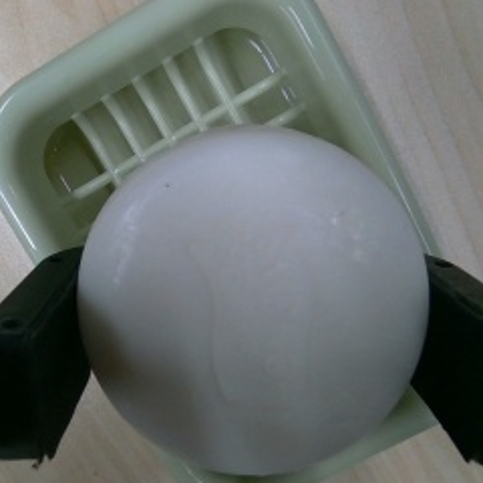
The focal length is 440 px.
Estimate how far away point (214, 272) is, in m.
0.07
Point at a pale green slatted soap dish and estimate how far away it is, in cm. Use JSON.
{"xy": [200, 65], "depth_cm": 10.9}
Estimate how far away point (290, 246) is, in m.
0.07
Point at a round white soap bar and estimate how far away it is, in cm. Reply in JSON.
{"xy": [254, 282], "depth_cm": 7.0}
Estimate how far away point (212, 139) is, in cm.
7.3
